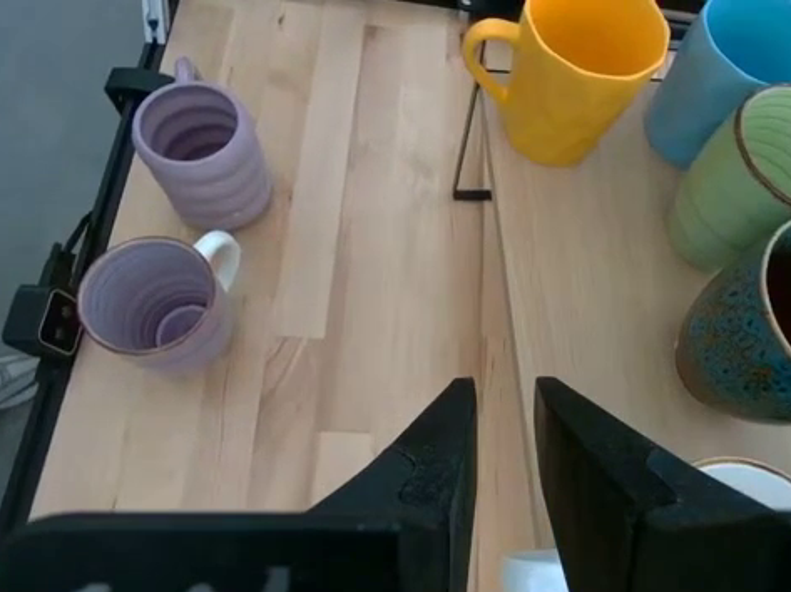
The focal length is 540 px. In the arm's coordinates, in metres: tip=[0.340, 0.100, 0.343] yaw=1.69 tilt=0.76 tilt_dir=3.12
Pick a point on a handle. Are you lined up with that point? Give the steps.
Handle: at (216, 243)
Where the gripper would land if lowered straight down: (413, 497)
Offset right in the picture ≈ -0.157 m
Offset up in the picture ≈ 0.169 m
Picture right, in the arm's axes = (cos(yaw), sin(yaw)) = (cos(1.69), sin(1.69)) = (-0.119, 0.993)
Picture up, in the arm's axes = (-sin(yaw), cos(yaw)) = (-0.993, -0.119)
Move = offset right · picture right + offset up · picture up = -0.157 · (-0.119, 0.993) + 0.169 · (-0.993, -0.119) = (-0.149, -0.176) m
New position = tip + move = (0.340, 0.100) + (-0.149, -0.176) = (0.191, -0.076) m
Length of the move = √((-0.149)² + (-0.176)²) = 0.231 m
Lined up (within 0.02 m)? 0.231 ≥ 0.02, so no
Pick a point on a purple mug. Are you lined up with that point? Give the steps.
Purple mug: at (193, 127)
Where the gripper would land if lowered straight down: (413, 497)
Offset right in the picture ≈ -0.198 m
Offset up in the picture ≈ 0.282 m
Picture right, in the arm's axes = (cos(yaw), sin(yaw)) = (cos(1.69), sin(1.69)) = (-0.119, 0.993)
Picture up, in the arm's axes = (-sin(yaw), cos(yaw)) = (-0.993, -0.119)
Move = offset right · picture right + offset up · picture up = -0.198 · (-0.119, 0.993) + 0.282 · (-0.993, -0.119) = (-0.256, -0.230) m
New position = tip + move = (0.340, 0.100) + (-0.256, -0.230) = (0.084, -0.130) m
Length of the move = √((-0.256)² + (-0.230)²) = 0.344 m
Lined up (within 0.02 m)? 0.344 ≥ 0.02, so no
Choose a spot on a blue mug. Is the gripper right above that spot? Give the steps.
Blue mug: at (758, 42)
Where the gripper would land if lowered straight down: (413, 497)
Offset right in the picture ≈ 0.207 m
Offset up in the picture ≈ 0.276 m
Picture right, in the arm's axes = (cos(yaw), sin(yaw)) = (cos(1.69), sin(1.69)) = (-0.119, 0.993)
Picture up, in the arm's axes = (-sin(yaw), cos(yaw)) = (-0.993, -0.119)
Move = offset right · picture right + offset up · picture up = 0.207 · (-0.119, 0.993) + 0.276 · (-0.993, -0.119) = (-0.299, 0.173) m
New position = tip + move = (0.340, 0.100) + (-0.299, 0.173) = (0.041, 0.273) m
Length of the move = √((-0.299)² + 0.173²) = 0.345 m
Lined up (within 0.02 m)? 0.345 ≥ 0.02, so no
